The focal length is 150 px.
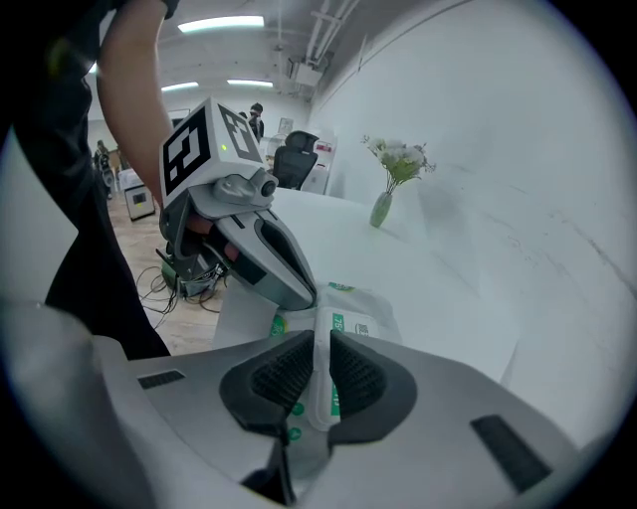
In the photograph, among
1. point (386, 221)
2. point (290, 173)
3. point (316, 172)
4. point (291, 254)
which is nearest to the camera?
point (291, 254)

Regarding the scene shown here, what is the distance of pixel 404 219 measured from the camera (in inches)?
26.14

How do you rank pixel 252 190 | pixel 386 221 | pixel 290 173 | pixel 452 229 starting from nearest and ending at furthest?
pixel 252 190
pixel 452 229
pixel 386 221
pixel 290 173

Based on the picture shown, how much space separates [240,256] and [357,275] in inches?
9.00

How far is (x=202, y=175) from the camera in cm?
7.9

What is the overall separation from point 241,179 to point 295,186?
1.726 meters

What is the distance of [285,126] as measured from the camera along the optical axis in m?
4.296

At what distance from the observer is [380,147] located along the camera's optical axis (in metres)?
0.404

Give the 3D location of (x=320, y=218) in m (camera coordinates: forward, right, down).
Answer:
(0.502, 0.005, -0.127)

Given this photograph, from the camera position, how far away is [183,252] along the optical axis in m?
0.109

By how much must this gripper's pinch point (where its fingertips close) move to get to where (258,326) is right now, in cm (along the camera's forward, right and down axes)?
(5.2, -6.4, 3.0)

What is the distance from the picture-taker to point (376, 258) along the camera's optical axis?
36.1 centimetres

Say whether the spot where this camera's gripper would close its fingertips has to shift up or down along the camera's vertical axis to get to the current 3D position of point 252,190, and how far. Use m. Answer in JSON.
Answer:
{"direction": "up", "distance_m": 0.115}

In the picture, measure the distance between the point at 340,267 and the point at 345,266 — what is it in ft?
0.045

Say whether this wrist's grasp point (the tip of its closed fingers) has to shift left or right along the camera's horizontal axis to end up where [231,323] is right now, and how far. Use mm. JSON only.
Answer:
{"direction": "left", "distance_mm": 96}

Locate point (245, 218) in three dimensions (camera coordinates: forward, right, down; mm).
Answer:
(126, -67, -34)

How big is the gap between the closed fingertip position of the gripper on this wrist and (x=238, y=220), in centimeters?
10.4

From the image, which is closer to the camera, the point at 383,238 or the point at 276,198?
the point at 383,238

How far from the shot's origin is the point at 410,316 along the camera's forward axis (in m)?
0.231

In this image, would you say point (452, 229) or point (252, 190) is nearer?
point (252, 190)

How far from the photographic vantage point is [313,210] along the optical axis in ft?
1.814

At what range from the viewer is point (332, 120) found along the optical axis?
6.271 feet

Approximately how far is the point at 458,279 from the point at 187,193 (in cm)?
63.2

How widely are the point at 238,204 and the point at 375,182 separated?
1.072 m

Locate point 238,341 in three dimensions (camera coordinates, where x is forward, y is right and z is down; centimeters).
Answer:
(13.7, -8.7, 9.2)

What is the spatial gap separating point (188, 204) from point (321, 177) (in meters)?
2.126

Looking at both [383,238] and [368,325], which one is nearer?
[368,325]
